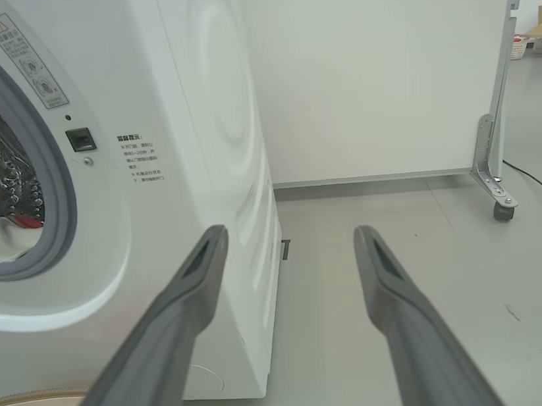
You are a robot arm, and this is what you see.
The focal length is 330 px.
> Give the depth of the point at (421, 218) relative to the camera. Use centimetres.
86.6
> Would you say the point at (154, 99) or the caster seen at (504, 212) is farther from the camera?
caster seen at (504, 212)
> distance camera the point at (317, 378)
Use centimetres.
53.0
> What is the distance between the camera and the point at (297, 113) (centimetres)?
87.3
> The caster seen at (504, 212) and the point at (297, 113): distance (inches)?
22.7
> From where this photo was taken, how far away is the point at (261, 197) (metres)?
0.615
